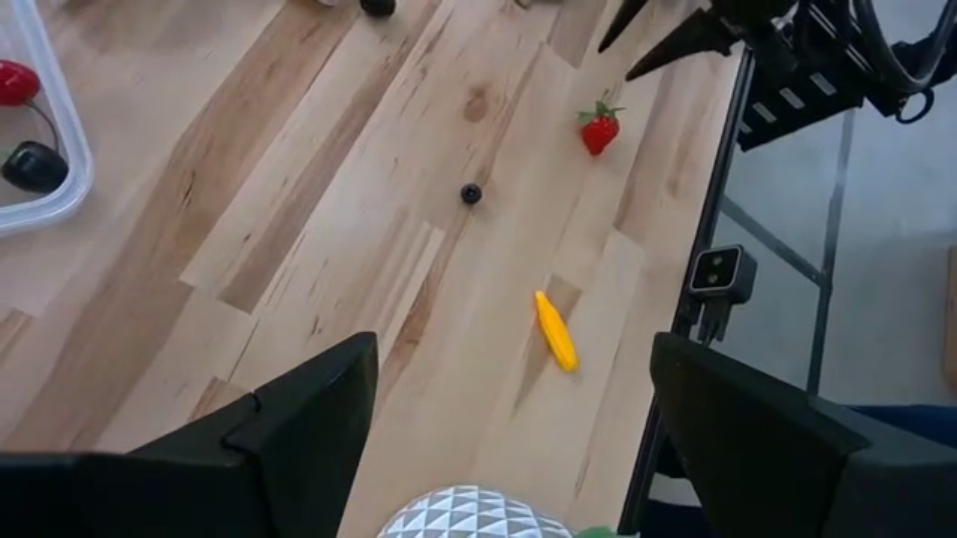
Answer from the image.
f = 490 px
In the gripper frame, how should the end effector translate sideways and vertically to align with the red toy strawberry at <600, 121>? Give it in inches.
right 3.7 / up 1.4
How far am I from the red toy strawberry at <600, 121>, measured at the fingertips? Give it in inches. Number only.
14.3
